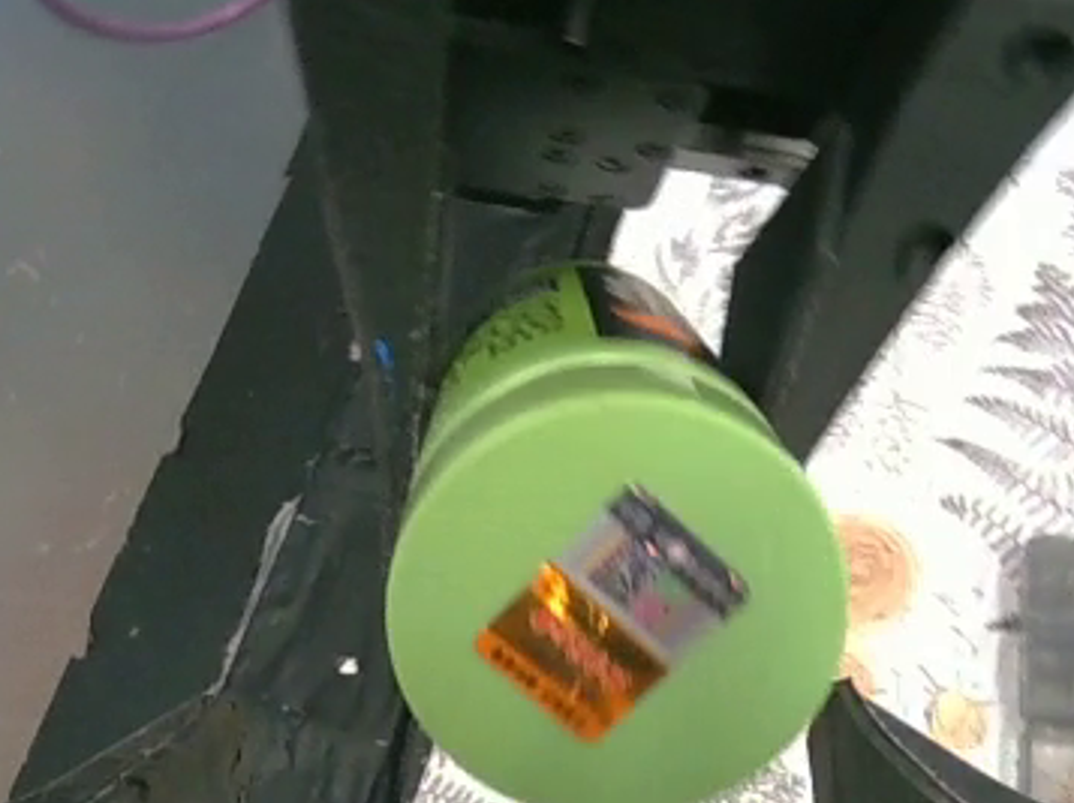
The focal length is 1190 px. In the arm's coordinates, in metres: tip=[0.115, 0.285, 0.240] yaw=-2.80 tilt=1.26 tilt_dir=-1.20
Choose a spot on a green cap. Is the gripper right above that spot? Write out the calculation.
Green cap: pixel (615, 587)
Where the gripper would land: (528, 721)
Error right in the picture ≈ 0.012 m
Error up in the picture ≈ 0.005 m
Picture right, in the arm's axes = (cos(yaw), sin(yaw)) = (cos(-2.80), sin(-2.80)) = (-0.942, -0.335)
Picture up, in the arm's axes = (-sin(yaw), cos(yaw)) = (0.335, -0.942)
Move = error right × picture right + error up × picture up = 0.012 × (-0.942, -0.335) + 0.005 × (0.335, -0.942) = (-0.010, -0.009) m
Goal = tip + move = (0.115, 0.285) + (-0.010, -0.009) = (0.105, 0.276) m
Length of the move = √((-0.010)² + (-0.009)²) = 0.013 m
Lined up (within 0.02 m)? 0.013 < 0.02, so yes
